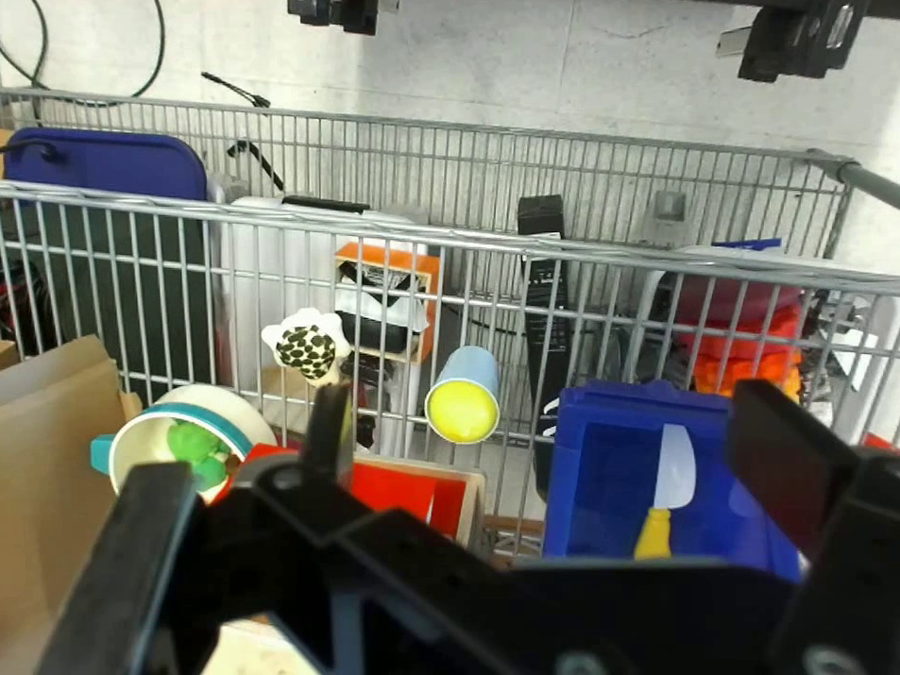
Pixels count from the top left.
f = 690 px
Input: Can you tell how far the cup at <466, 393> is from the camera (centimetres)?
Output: It's about 43.9 centimetres away.
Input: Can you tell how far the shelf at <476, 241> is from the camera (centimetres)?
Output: It's about 48.4 centimetres away.
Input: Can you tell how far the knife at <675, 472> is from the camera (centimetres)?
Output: It's about 49.1 centimetres away.
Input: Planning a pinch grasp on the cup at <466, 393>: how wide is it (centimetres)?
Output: 4.5 centimetres
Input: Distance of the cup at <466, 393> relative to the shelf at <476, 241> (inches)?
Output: Looks like 4.4 inches.
